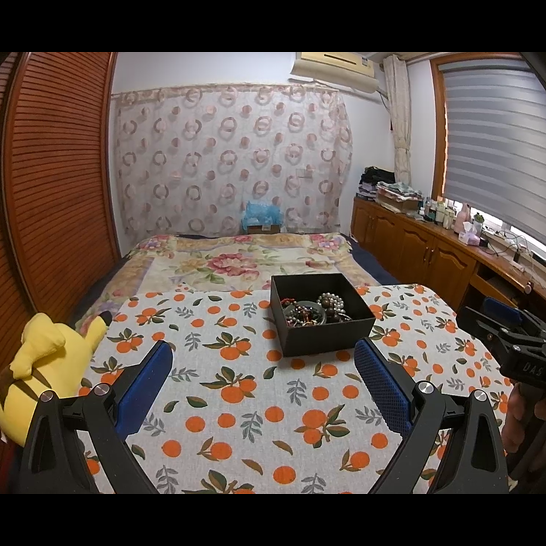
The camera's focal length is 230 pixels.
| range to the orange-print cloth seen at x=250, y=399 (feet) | 0.8 |
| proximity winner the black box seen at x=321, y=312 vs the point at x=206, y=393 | point at x=206, y=393 |
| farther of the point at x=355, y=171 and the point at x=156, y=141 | point at x=355, y=171 |
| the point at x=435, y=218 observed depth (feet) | 4.9 |
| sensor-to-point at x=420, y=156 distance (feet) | 5.3 |
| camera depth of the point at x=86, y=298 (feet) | 2.3 |
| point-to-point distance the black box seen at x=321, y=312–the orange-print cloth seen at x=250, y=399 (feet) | 0.5 |
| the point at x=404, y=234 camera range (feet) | 5.1 |
